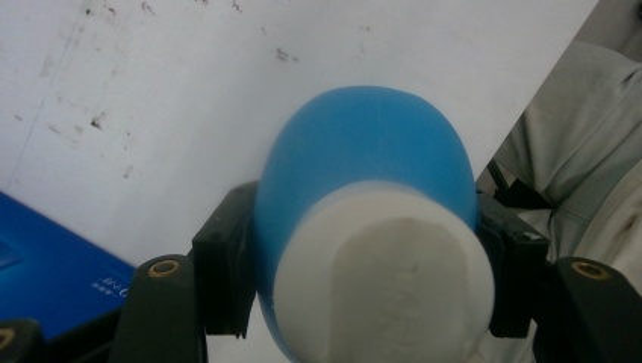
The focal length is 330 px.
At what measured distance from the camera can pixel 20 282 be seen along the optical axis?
0.630 ft

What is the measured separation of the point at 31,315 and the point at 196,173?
4.76 inches

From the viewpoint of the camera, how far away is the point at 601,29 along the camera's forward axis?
83.4 centimetres

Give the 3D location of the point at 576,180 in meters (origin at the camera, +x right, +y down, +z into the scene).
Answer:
(0.291, -0.001, 0.373)

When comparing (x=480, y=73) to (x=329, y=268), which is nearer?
(x=329, y=268)

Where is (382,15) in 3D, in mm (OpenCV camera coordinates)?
(41, -111, 219)

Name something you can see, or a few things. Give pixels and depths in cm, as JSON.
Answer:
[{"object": "blue bottle", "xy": [364, 227], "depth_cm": 5.8}]

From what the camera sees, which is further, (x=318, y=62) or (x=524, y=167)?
(x=524, y=167)

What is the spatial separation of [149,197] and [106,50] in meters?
0.107

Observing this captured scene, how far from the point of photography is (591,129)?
340 millimetres

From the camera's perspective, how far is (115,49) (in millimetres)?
229

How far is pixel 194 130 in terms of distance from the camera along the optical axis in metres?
0.235

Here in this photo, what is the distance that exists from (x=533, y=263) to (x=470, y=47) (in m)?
0.189

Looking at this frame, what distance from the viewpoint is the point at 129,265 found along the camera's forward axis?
0.825 feet

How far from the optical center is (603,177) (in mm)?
350

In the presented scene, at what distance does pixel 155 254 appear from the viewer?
0.251 m

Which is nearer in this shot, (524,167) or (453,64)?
(453,64)

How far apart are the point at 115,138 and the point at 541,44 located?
305 millimetres
